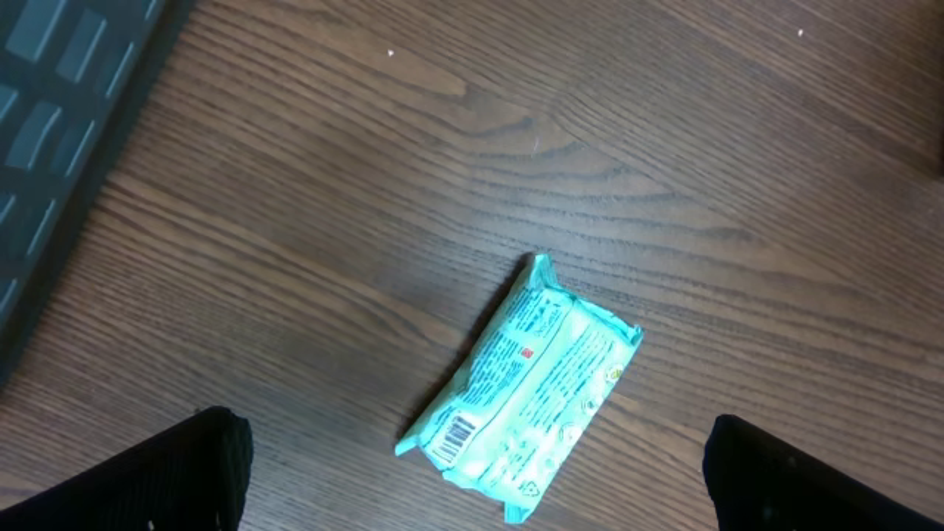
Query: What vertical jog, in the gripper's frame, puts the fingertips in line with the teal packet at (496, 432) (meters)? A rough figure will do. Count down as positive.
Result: 0.11
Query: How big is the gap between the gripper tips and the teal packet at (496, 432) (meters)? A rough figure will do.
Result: 0.16
